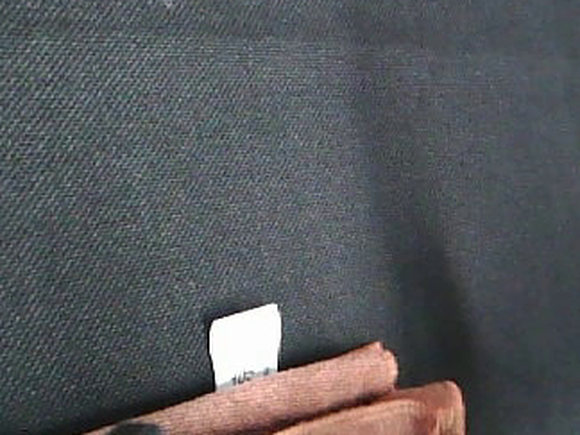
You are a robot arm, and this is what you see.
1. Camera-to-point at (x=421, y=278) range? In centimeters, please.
Approx. 36.9 cm
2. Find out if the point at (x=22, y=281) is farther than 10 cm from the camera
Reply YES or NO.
YES
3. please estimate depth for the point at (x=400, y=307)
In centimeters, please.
Approx. 35.8 cm
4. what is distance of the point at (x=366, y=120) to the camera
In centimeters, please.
Approx. 36.5 cm
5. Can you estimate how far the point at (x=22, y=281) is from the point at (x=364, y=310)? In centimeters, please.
Approx. 13.3 cm
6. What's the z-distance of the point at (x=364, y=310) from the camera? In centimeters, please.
Approx. 34.5 cm
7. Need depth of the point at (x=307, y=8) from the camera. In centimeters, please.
Approx. 35.5 cm
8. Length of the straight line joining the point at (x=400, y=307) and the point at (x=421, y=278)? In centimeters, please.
Approx. 1.8 cm
